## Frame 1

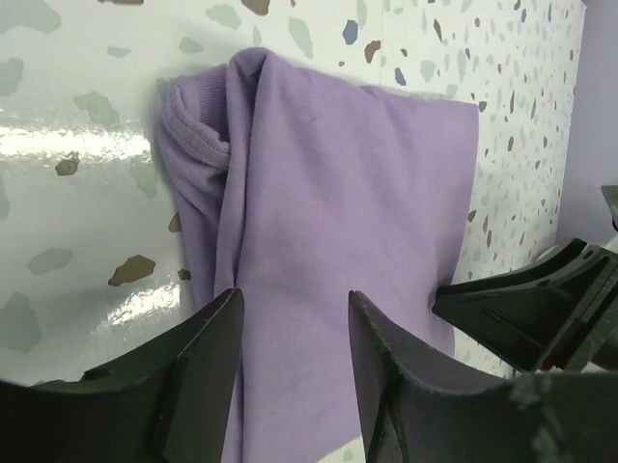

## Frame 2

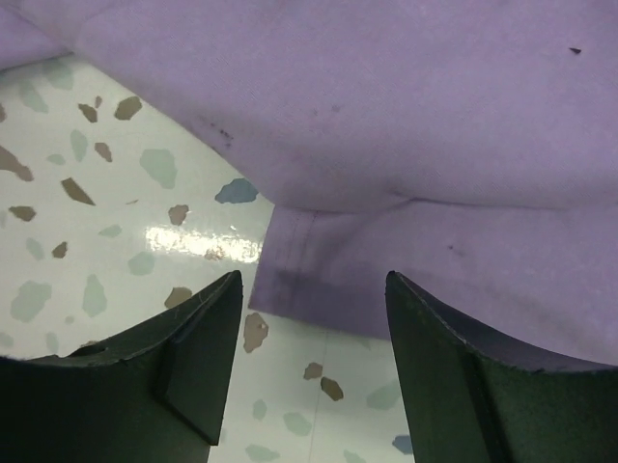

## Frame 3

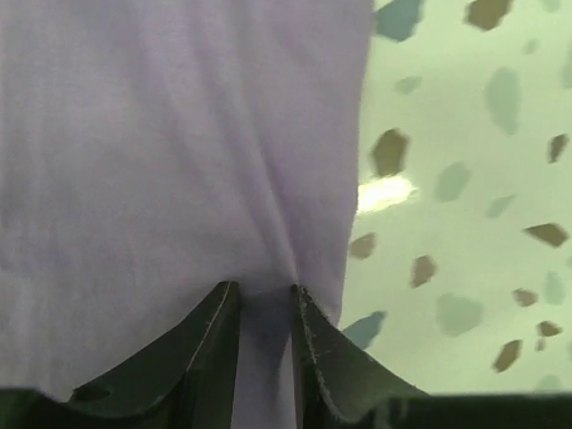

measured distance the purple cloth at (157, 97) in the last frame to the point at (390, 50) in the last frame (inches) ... 2.8
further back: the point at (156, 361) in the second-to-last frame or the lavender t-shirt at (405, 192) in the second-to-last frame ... lavender t-shirt at (405, 192) in the second-to-last frame
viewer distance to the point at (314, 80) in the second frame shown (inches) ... 5.1
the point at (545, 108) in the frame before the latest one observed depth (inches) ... 4.9
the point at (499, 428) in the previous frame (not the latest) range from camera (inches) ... 2.4
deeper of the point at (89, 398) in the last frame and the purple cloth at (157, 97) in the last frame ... purple cloth at (157, 97) in the last frame
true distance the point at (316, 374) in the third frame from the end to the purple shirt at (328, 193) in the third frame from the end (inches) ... 4.0
